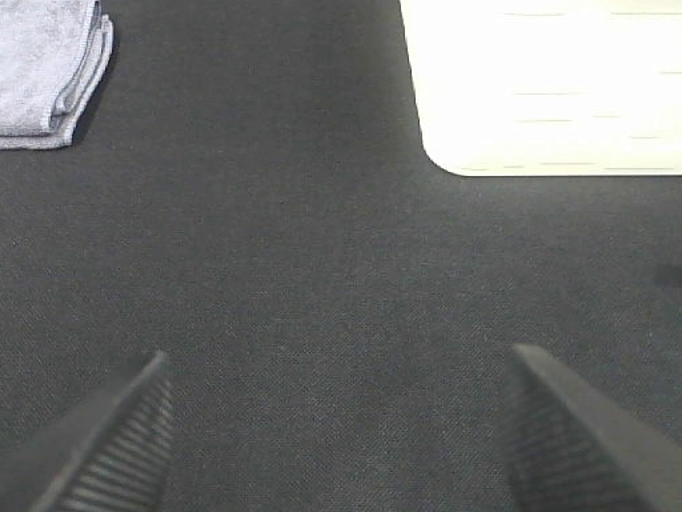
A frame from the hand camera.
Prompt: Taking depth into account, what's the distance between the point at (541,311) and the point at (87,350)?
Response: about 27.2 centimeters

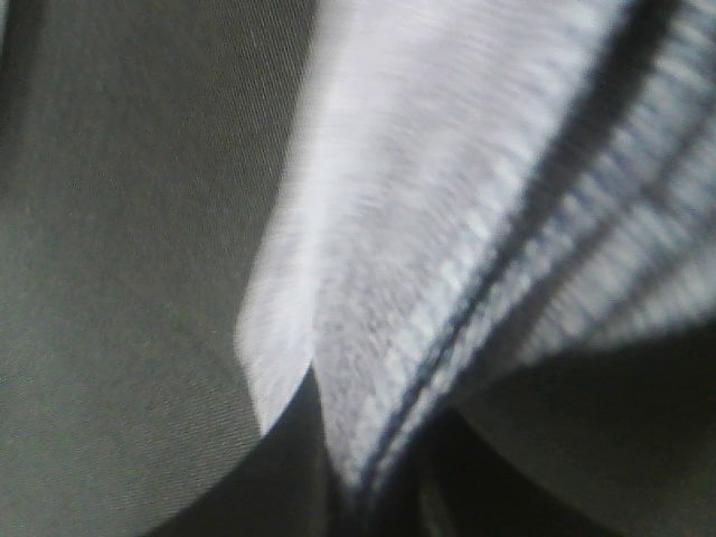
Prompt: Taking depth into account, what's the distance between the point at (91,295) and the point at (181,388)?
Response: about 9.0 centimeters

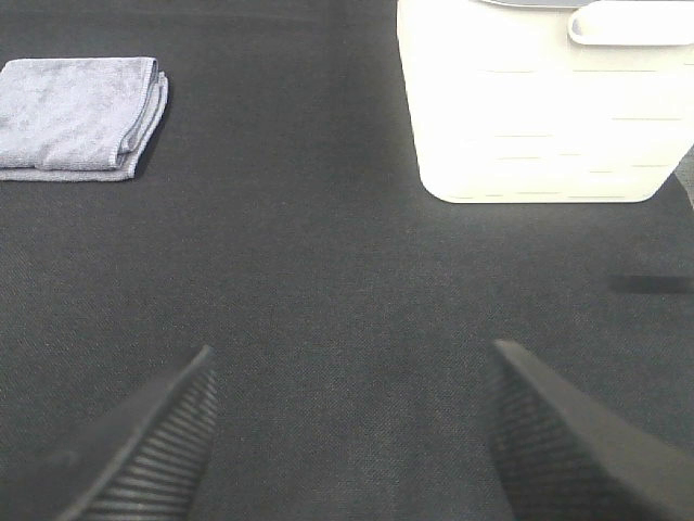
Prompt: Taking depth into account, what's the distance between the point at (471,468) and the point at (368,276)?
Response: about 15.6 centimeters

